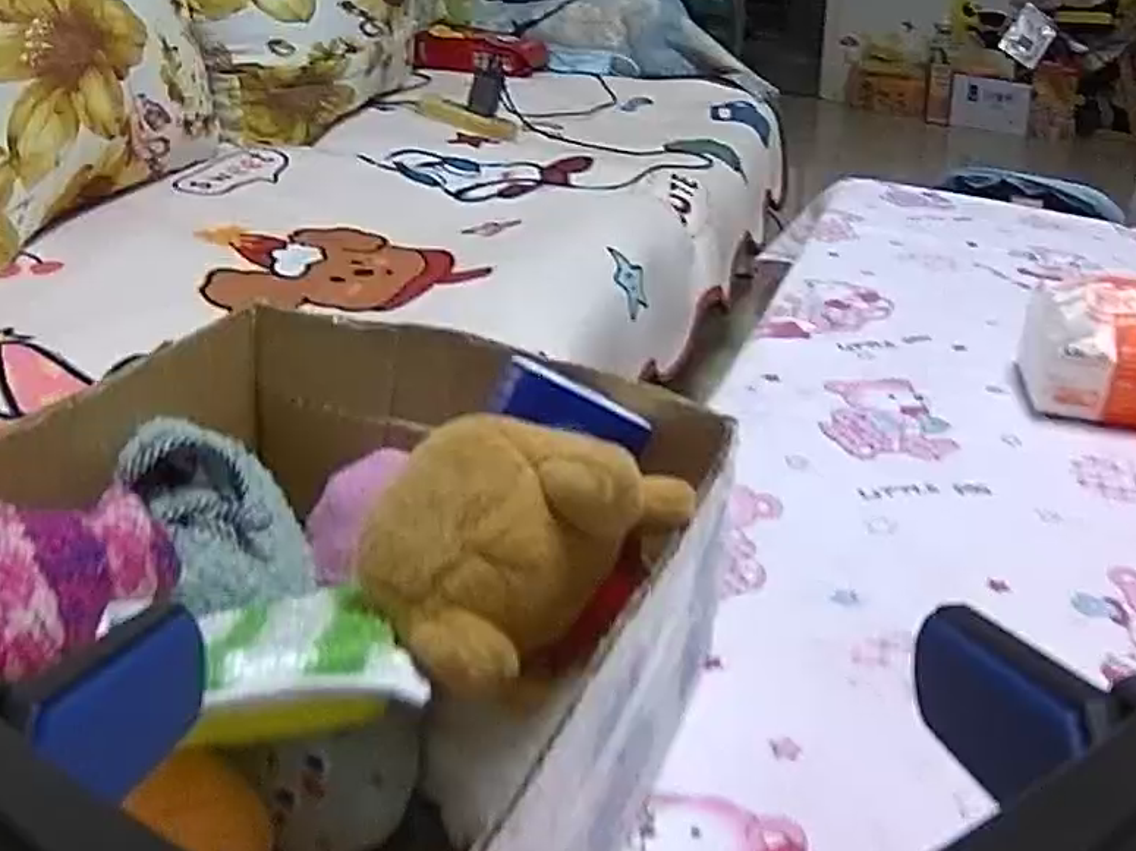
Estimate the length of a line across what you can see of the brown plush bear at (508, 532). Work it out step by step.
Actual size ~ 5.6 cm
Opposite edges: (420, 441), (585, 611)
Size in the image = sqrt((585 - 420)**2 + (611 - 441)**2) = 237 px
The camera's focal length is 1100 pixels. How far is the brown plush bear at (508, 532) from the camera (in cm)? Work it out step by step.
Depth = focal length * actual size / size in the image = 1100 * 5.6 / 237 = 26.0 cm
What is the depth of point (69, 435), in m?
0.315
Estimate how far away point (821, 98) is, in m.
3.786
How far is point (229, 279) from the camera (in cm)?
93.4
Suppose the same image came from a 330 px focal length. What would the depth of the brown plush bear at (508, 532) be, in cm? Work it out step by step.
Depth = focal length * actual size / size in the image = 330 * 5.6 / 237 = 7.8 cm
